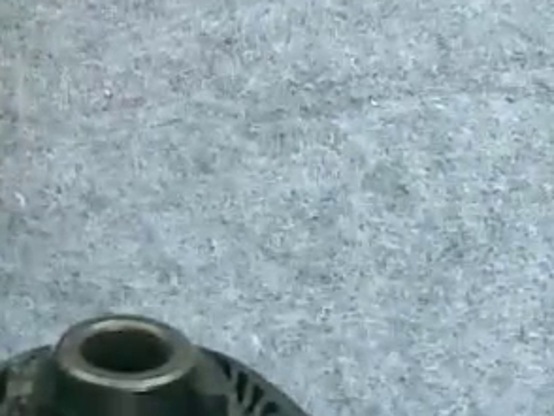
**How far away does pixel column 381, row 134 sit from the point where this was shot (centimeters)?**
21.1 centimeters.

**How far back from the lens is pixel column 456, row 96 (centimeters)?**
21.6 centimeters.

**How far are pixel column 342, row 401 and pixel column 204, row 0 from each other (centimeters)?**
10.9 centimeters.

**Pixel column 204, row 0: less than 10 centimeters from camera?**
No.

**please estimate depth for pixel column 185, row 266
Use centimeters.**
19.6 centimeters.

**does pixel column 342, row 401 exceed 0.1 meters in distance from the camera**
Yes.

